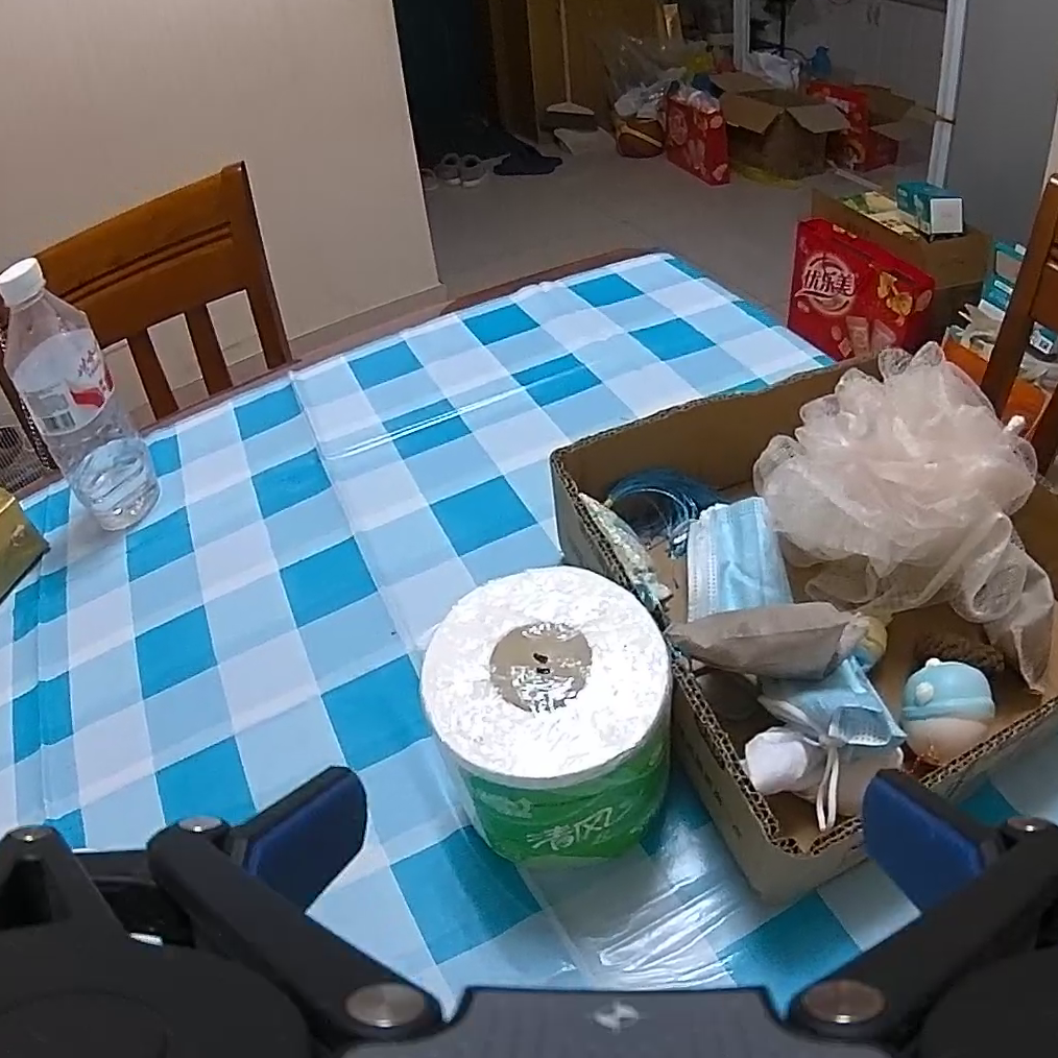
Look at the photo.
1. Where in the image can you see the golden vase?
I don't see any golden vase in this image.
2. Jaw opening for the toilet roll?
Roughly 90 millimetres.
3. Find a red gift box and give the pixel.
(854,294)
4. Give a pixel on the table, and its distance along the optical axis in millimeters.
(311,474), 538 millimetres
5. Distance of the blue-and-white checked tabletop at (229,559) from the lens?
Roughly 486 millimetres.
